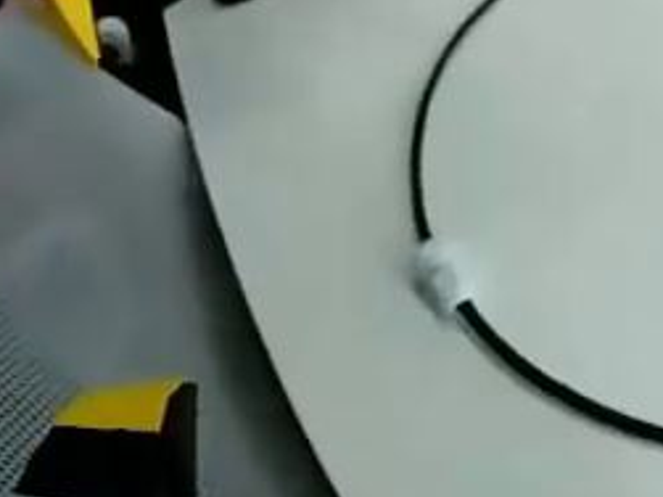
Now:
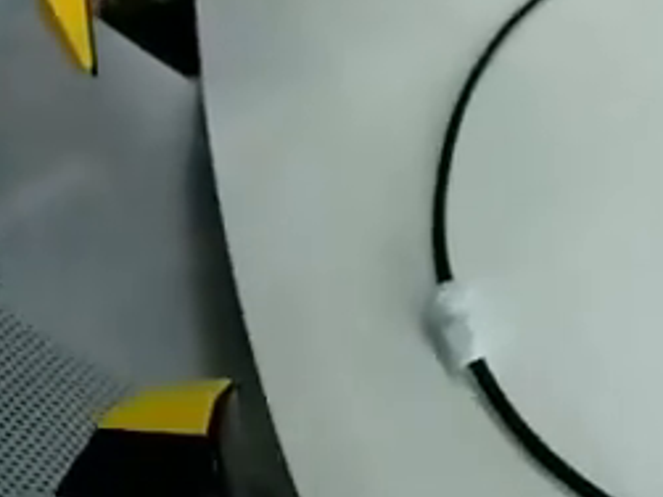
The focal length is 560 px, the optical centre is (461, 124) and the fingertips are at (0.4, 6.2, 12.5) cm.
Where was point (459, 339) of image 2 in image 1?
[445, 285]
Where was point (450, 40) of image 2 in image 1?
[409, 48]
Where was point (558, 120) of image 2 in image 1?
[514, 98]
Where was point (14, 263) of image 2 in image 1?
[28, 307]
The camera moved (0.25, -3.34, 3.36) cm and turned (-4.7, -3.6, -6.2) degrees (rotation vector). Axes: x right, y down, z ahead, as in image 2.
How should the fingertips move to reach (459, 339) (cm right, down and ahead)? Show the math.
In image 1: (445, 285)
Lens distortion: small
With the camera's turn undone = (445, 285) rotated by (4.7, 3.6, 6.2) degrees = (466, 236)
Disparity in y = 236 - 339 = -103 px
Pixels from centre = 236 - 124 = 112 px
Depth = (focal length * move down - pixels from centre * move ahead) / disparity = (560 * (-3.34) - 112 * 3.36) / (-103) = (-1870.4 - 376.32) / (-103) = -2246.72 / (-103) = 21.8 cm
Right of the camera ≈ -0.1 cm
Down from the camera ≈ 8.8 cm
From the fingertips = (right, down, depth) - fingertips = (-0.1, 8.8, 21.8) - (0.4, 6.2, 12.5) = (-0.5, 2.6, 9.3) cm
Is that point where the fingertips would close? no
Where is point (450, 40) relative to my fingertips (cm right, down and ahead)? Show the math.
In image 1: (409, 48)
Lens distortion: small
With the camera's turn undone = (409, 48) rotated by (4.7, 3.6, 6.2) degrees = (455, -2)
Disparity in y = -2 - 40 = -42 px
Pixels from centre = -2 - 124 = -126 px
Depth = (focal length * move down - pixels from centre * move ahead) / disparity = (560 * (-3.34) - (-126) * 3.36) / (-42) = (-1870.4 - (-423.36)) / (-42) = -1447.04 / (-42) = 34.5 cm
Right of the camera = (x - centre x) * depth / focal length = (450 - 461) * 34.5 / 560 = -0.7 cm
Down from the camera = (y - centre y) * depth / focal length = (40 - 124) * 34.5 / 560 = -5.2 cm
From the fingertips = (right, down, depth) - fingertips = (-0.7, -5.2, 34.5) - (0.4, 6.2, 12.5) = (-1.1, -11.4, 22.0) cm
Is that point where the fingertips would close? no
